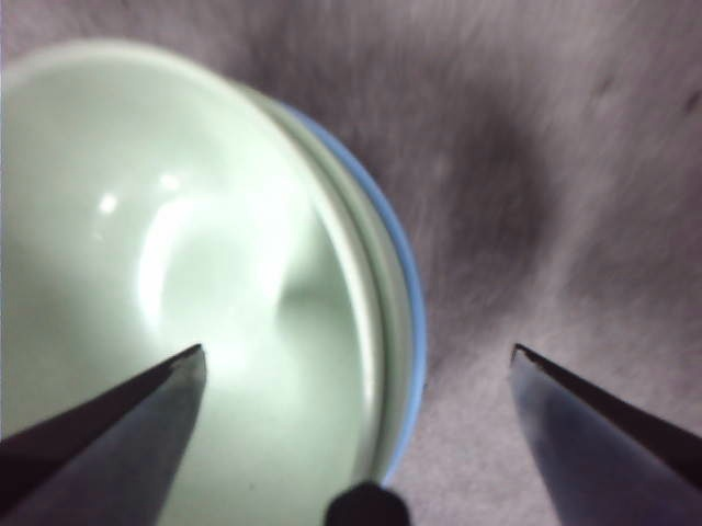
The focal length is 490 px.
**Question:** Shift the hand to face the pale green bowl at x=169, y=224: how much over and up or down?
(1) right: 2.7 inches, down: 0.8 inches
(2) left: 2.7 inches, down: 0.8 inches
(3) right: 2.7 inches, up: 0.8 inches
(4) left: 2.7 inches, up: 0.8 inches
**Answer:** (4) left: 2.7 inches, up: 0.8 inches

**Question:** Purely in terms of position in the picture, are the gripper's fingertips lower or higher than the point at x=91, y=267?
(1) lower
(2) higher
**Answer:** (1) lower

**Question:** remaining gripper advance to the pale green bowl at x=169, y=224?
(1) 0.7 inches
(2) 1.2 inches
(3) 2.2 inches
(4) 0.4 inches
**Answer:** (3) 2.2 inches

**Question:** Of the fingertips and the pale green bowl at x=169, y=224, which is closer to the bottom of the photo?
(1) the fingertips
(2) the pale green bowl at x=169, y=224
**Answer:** (1) the fingertips

